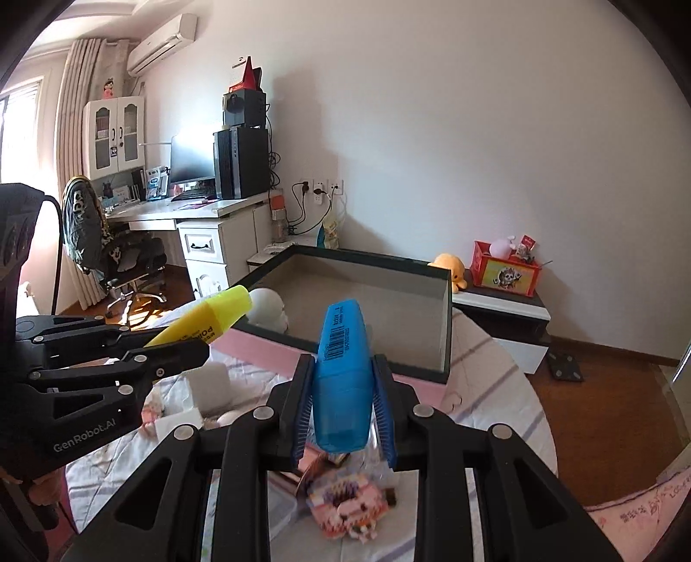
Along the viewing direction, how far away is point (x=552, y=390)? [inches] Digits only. 40.3
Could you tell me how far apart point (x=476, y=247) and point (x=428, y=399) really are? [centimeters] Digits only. 118.9
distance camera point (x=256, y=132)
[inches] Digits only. 44.6
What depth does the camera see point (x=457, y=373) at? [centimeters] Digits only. 28.0
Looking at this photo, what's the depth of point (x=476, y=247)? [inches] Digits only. 47.1
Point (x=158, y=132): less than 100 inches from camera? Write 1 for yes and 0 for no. 1
